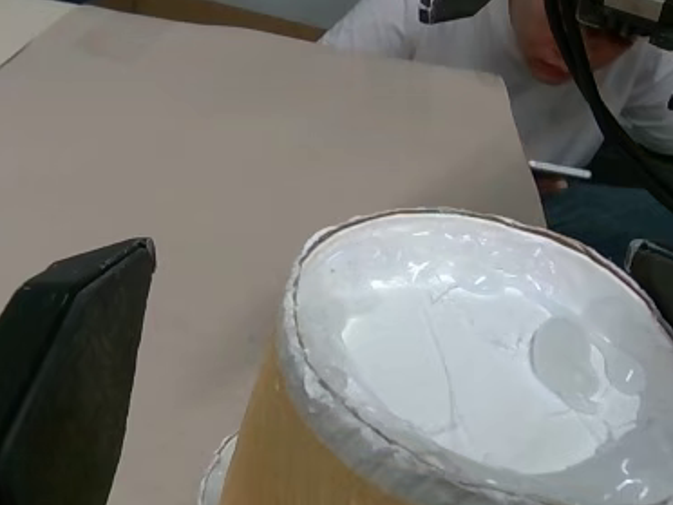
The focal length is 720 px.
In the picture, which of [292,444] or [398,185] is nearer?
[292,444]

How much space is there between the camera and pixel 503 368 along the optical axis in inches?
3.27

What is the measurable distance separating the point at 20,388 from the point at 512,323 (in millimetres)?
56

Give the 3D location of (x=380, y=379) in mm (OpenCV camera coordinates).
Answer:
(5, 14, 79)

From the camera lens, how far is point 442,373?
0.267 ft

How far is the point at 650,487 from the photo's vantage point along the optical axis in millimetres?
70

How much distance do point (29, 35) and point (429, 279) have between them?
0.59 meters

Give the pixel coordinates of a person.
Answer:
(601, 73)

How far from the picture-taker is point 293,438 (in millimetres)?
78

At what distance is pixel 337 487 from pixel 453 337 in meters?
0.02

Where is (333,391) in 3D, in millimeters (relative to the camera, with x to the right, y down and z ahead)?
(0, 14, 75)

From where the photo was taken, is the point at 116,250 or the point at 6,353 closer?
the point at 6,353

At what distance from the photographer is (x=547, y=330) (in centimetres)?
8.8

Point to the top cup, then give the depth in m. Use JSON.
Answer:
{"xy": [474, 399], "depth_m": 0.079}

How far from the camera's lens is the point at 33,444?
0.06 m

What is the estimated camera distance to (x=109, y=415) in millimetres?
84

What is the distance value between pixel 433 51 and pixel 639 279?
808mm

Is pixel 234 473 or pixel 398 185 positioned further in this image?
pixel 398 185

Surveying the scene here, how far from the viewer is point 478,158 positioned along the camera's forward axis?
1.703ft
